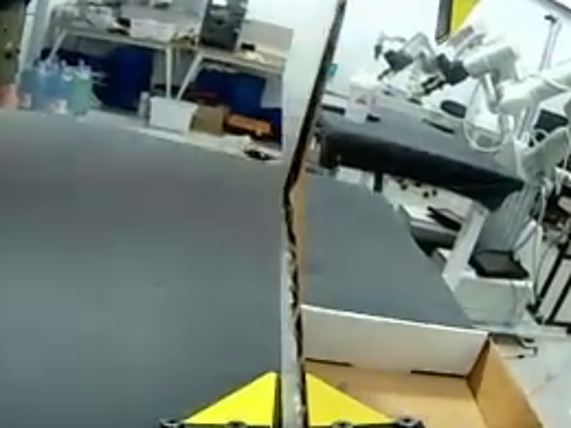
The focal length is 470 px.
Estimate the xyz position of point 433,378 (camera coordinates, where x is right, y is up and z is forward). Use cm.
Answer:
(10.4, -11.6, 30.0)

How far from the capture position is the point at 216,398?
0.242m

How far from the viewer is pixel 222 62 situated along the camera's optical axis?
439.9 centimetres

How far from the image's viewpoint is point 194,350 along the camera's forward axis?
0.275 meters

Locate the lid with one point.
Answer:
(293, 246)

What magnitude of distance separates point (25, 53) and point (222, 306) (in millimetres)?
4571

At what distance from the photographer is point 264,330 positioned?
315mm

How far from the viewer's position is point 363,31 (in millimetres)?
4554

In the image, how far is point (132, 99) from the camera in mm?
4321

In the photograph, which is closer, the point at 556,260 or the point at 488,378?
the point at 488,378

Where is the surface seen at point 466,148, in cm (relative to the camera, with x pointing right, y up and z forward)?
(69.3, 25.2, 167.1)

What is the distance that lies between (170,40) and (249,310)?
4.361 m

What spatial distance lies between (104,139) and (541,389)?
72.38 inches

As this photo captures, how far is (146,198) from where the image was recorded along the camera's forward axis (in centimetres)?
48.2

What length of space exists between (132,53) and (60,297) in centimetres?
444.5

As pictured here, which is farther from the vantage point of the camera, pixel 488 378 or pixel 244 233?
pixel 244 233

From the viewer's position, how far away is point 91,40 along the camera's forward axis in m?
4.149
